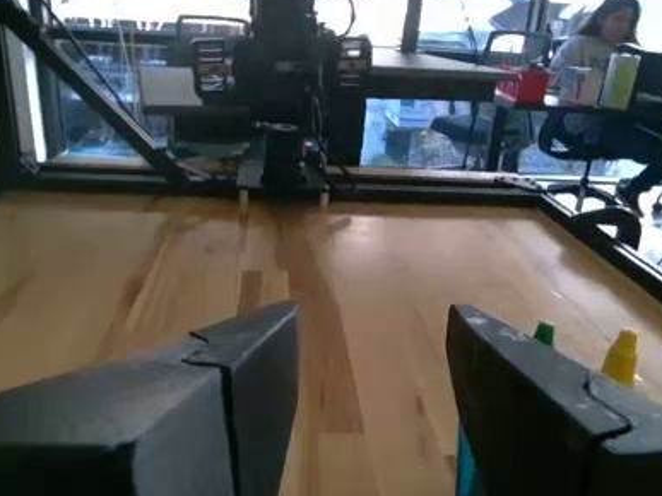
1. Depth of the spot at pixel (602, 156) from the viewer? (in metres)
3.143 m
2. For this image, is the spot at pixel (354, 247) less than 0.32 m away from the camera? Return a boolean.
False
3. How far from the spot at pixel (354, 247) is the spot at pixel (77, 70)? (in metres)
0.387 m
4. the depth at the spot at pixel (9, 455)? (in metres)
0.035 m
